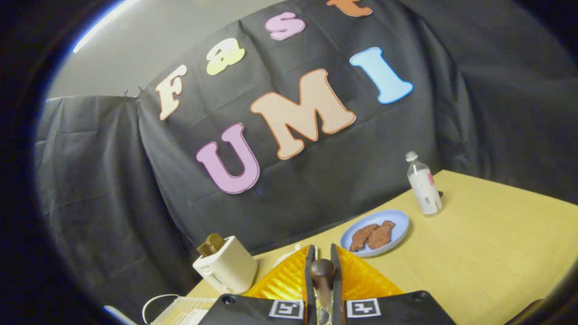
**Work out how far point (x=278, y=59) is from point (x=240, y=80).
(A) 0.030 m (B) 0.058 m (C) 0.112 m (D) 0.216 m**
D

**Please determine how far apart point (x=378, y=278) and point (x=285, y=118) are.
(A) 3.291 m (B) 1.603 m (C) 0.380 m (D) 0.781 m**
D

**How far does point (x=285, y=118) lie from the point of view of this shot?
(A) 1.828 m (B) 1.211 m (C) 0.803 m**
C

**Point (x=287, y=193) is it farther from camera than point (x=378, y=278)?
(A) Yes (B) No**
A

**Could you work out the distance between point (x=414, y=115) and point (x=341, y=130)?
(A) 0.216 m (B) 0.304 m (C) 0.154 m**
B

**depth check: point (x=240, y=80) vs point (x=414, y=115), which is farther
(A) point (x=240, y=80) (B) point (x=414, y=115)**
A

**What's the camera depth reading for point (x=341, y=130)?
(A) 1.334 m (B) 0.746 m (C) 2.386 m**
B

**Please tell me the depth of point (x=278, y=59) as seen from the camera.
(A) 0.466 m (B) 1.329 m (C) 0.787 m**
C

